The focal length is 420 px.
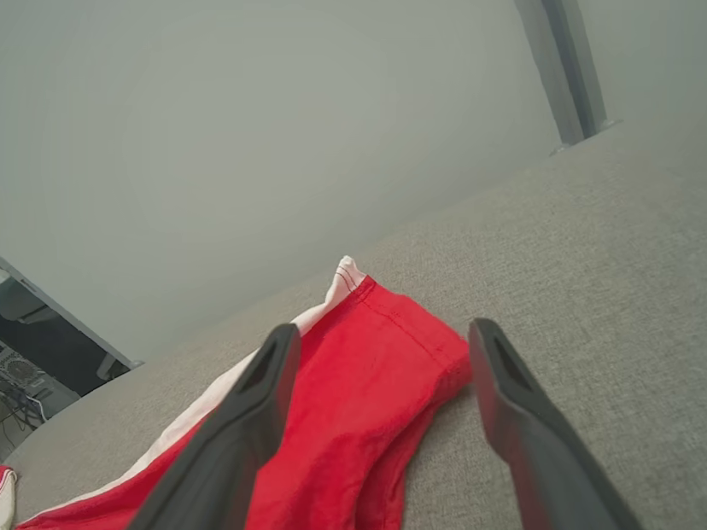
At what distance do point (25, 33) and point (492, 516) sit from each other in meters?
0.779

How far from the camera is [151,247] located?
77.4cm

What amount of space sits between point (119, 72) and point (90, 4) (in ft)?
0.286

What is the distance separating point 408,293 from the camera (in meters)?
0.302

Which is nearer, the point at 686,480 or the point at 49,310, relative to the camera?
the point at 686,480

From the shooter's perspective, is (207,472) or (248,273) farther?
(248,273)

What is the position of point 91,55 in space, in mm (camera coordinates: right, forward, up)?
(-362, 599, 292)

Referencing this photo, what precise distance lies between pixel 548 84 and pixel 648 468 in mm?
564

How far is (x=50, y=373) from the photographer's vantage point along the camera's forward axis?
134.0 centimetres

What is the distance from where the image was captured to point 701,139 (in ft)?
0.848

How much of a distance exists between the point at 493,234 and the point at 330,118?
15.52 inches

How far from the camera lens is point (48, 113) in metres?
0.650

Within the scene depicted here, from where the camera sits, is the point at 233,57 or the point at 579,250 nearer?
the point at 579,250

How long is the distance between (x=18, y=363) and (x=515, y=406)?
158.5 cm

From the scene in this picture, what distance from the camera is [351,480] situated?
0.174 metres

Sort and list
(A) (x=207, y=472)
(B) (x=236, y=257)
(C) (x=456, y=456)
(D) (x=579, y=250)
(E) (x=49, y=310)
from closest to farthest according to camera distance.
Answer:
(A) (x=207, y=472), (C) (x=456, y=456), (D) (x=579, y=250), (B) (x=236, y=257), (E) (x=49, y=310)

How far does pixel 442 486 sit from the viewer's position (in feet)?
0.580

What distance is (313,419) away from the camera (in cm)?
22.7

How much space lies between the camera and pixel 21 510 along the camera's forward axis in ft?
1.259

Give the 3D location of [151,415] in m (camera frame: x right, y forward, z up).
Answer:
(-0.176, 0.382, -0.132)

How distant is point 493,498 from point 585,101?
0.598 meters

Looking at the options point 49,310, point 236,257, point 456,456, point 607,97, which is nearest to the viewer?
point 456,456

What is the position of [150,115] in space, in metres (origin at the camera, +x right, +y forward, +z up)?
(-0.298, 0.641, 0.221)
